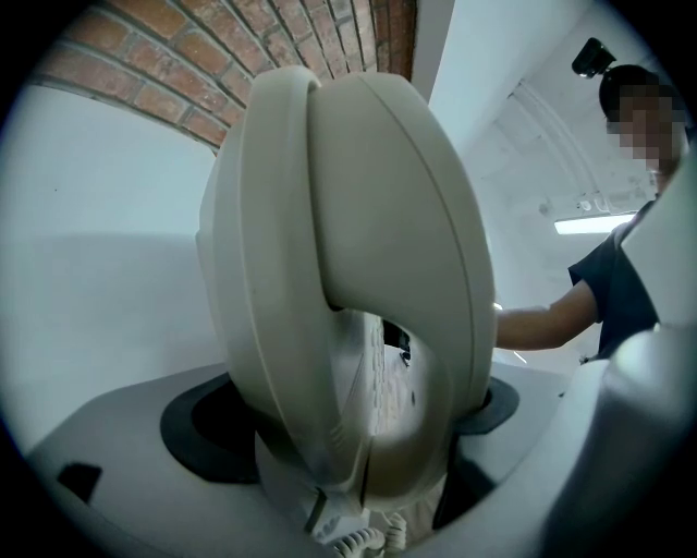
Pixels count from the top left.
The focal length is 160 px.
Query: What's the distance from my viewpoint to the surface at <285, 344>?
1. 4.8 centimetres
2. 11.6 centimetres
3. 7.4 centimetres
Result: 1
Query: What's the z-distance of the surface at <403, 276> from the camera?
1. 7.4 centimetres
2. 5.1 centimetres
Result: 2
Query: Tell me the distance from the camera to the surface at <416, 324>.
1. 5.2 centimetres
2. 3.4 centimetres
3. 7.9 centimetres
Result: 1
Query: So how far away from us is the handset at pixel <349, 274> in this picture?
1. 8.4 centimetres
2. 13.5 centimetres
3. 5.3 centimetres
Result: 3
